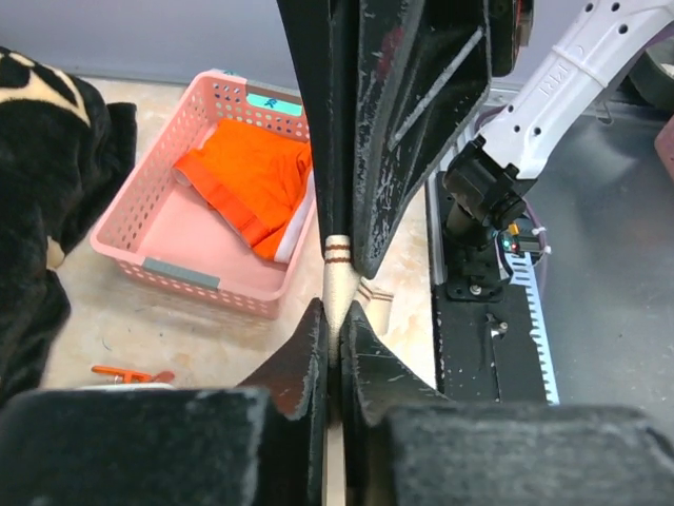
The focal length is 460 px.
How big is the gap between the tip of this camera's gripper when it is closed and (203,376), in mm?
378

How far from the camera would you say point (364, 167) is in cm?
11.6

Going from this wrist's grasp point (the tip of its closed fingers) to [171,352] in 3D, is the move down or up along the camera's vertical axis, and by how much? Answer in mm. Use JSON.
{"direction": "down", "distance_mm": 89}

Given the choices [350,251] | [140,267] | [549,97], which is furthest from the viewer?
[140,267]

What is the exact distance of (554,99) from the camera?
417 millimetres

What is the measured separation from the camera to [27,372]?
43.9cm

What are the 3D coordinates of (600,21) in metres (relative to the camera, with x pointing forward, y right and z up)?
(0.380, 0.222, 0.195)

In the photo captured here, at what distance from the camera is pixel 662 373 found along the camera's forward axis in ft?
1.697

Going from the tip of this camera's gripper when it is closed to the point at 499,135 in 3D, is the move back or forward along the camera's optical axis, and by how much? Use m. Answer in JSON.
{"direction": "forward", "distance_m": 0.308}

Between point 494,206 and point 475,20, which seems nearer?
point 475,20

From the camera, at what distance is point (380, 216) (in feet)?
0.415

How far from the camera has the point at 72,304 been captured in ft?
1.675

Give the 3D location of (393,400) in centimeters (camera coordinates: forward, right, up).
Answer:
(7.5, 0.9, -2.4)

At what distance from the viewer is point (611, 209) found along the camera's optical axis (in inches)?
25.17

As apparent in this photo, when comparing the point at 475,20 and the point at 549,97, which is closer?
the point at 475,20

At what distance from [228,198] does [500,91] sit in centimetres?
49.0

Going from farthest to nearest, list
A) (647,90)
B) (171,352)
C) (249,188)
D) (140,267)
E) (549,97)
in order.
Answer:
(647,90) > (249,188) > (171,352) > (140,267) > (549,97)

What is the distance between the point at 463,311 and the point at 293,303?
20.2 centimetres

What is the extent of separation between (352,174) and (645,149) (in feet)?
2.527

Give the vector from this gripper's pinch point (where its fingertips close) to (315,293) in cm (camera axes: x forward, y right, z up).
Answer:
(39.4, -2.6, -2.9)

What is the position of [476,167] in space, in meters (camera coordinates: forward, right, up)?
(0.477, 0.146, 0.090)

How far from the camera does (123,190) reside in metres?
0.493

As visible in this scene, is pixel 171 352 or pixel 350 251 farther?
pixel 171 352

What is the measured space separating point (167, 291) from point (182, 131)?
21.1cm

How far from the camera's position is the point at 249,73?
77.2cm

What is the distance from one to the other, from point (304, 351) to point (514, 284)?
1.703ft

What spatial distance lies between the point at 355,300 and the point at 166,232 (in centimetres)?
48.6
